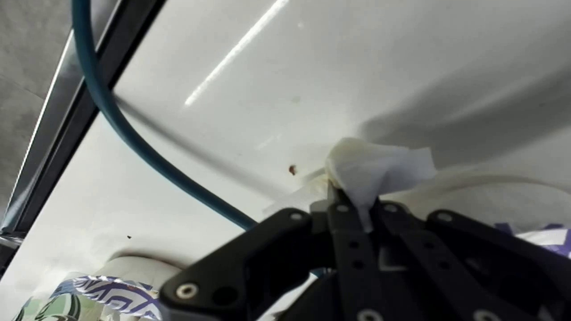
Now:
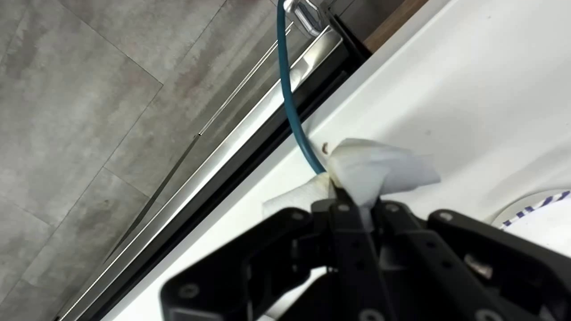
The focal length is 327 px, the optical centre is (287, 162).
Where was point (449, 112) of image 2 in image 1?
[323, 63]
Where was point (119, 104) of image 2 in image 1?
out of view
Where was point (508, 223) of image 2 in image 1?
hidden
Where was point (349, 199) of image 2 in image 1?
on the gripper
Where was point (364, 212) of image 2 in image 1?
on the gripper
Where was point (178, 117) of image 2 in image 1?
out of view
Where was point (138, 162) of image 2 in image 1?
hidden
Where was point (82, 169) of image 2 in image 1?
hidden
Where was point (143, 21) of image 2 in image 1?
out of view
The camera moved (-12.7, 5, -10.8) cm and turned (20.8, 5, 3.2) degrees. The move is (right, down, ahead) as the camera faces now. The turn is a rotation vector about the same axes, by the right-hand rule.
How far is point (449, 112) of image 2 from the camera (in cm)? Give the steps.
Same point in image 1: (323, 63)
Lens distortion: small
With the camera's turn undone = (323, 63) rotated by (-20.8, -5, -3.2) degrees = (291, 184)
Disparity in x = 291 - 449 = -158 px
Pixels from centre = 291 - 287 = 4 px
Depth = (focal length × move right - pixels from centre × move ahead) / disparity = (327 × (-12.7) - 4 × (-10.8)) / (-158) = (-4152.9 - (-43.2)) / (-158) = -4109.7 / (-158) = 26.0 cm
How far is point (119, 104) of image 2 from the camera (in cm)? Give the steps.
Same point in image 1: out of view, so can't triangulate
Estimated depth ≈ 123.6 cm
